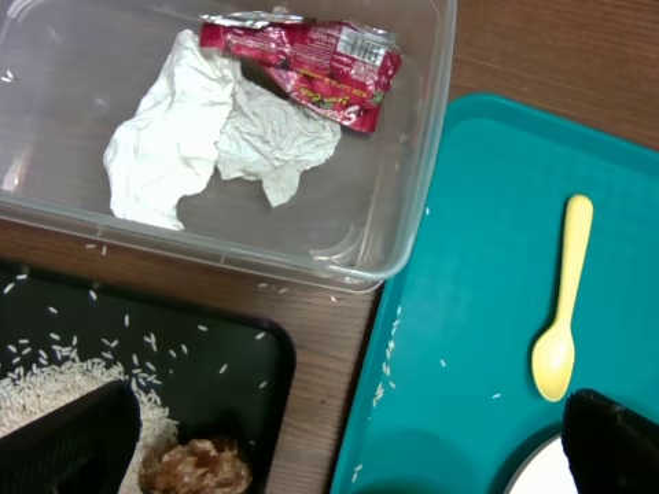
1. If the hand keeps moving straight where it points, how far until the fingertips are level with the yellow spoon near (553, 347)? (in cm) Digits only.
19
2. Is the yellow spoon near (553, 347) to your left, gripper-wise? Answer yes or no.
no
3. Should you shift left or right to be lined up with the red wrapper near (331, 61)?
left
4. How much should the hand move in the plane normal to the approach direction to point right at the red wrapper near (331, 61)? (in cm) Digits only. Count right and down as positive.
-1, -5
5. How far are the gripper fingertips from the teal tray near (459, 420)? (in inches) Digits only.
10
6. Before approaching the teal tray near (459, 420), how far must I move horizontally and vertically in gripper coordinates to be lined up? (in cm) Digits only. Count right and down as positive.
8, 18
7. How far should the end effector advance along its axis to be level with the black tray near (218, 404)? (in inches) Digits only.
6
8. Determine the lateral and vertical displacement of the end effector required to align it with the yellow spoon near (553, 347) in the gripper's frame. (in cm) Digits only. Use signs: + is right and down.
15, 14
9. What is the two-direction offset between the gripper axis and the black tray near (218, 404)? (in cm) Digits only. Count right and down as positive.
-9, 16
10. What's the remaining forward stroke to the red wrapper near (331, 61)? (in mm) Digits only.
272
